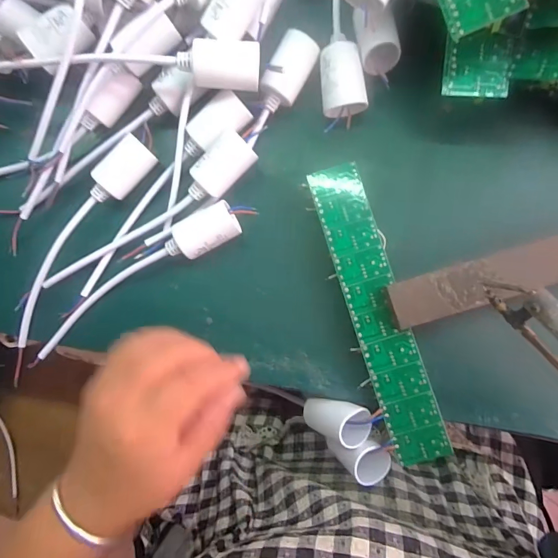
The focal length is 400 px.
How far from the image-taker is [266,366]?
11.33 inches

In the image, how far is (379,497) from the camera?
11.22 inches

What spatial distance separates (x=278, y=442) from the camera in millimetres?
338

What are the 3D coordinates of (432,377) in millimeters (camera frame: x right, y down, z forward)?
(106, 69, 276)

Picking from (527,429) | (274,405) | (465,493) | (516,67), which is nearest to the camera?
(516,67)

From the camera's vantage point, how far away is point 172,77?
0.28 meters

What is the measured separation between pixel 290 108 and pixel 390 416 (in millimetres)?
228

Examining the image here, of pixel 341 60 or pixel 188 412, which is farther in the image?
pixel 341 60

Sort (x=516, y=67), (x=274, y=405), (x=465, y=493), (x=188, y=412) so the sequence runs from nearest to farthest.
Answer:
(x=188, y=412) < (x=516, y=67) < (x=465, y=493) < (x=274, y=405)

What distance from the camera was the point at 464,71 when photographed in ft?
0.81

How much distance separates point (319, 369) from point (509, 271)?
0.14m

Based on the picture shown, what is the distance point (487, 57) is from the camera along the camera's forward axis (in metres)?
0.25

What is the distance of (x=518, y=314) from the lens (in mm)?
213

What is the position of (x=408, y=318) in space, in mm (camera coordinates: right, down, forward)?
(82, 25, 254)

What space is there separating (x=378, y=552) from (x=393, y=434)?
0.07 meters

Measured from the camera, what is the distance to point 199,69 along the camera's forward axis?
0.834ft

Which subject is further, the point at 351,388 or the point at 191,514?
the point at 191,514

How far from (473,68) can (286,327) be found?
20.7 cm

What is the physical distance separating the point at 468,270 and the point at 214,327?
7.07 inches

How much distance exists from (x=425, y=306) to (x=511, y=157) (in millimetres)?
132

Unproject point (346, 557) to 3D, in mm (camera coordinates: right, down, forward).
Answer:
(35, 143, 204)

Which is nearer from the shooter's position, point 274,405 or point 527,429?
point 527,429

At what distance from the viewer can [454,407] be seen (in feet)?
0.90
